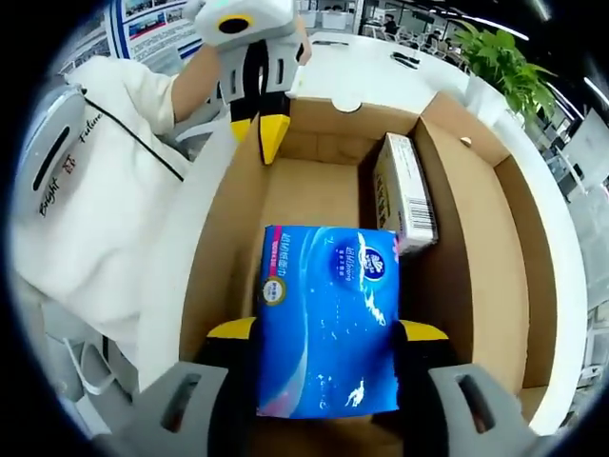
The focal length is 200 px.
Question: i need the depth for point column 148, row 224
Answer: Point column 148, row 224 sits about 182 mm away.

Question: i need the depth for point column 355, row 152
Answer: Point column 355, row 152 sits about 189 mm away.

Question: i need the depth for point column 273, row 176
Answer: Point column 273, row 176 sits about 190 mm away.

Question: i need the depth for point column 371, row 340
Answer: Point column 371, row 340 sits about 96 mm away.

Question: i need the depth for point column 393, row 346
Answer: Point column 393, row 346 sits about 96 mm away.

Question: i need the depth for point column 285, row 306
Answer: Point column 285, row 306 sits about 99 mm away.

